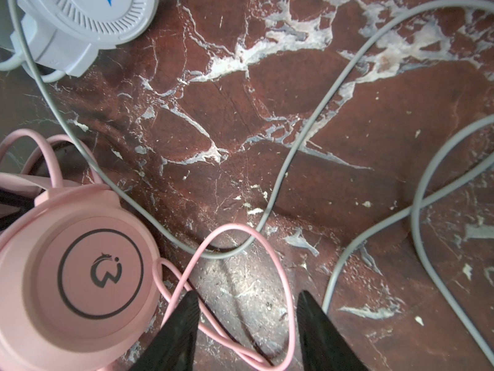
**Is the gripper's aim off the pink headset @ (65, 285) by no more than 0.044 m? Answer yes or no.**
no

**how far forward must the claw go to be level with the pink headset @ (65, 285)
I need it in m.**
0.017 m

